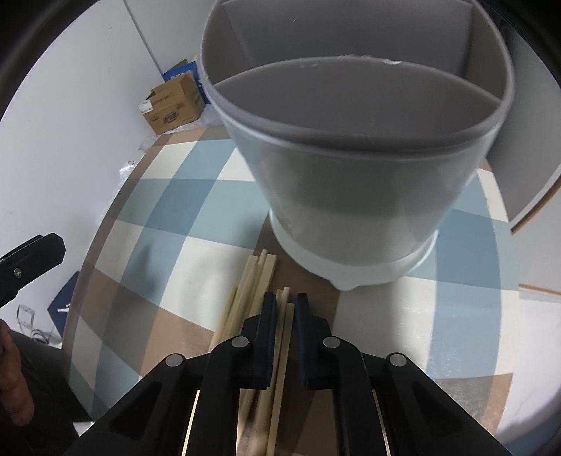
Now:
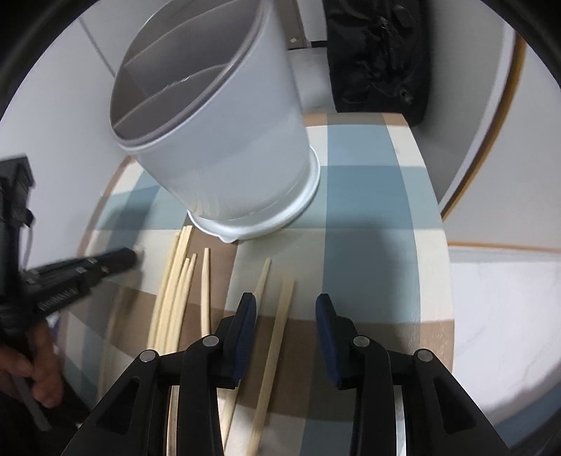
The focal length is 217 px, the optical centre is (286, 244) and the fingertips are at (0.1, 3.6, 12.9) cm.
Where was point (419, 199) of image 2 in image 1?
[505, 259]
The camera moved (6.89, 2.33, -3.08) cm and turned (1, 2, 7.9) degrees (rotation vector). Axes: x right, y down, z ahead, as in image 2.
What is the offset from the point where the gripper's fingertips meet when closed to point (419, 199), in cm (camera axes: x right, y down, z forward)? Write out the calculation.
In image 1: (505, 259)
Lens distortion: too large to triangulate
Depth ≈ 14.1 cm
Right of the camera ≈ 10.2 cm
Down from the camera ≈ -3.4 cm
Offset = (right, down, depth) - fingertips = (10.2, -3.4, 14.1) - (0.1, 3.6, 12.9) = (10.1, -7.0, 1.2) cm
Between the fingers? no
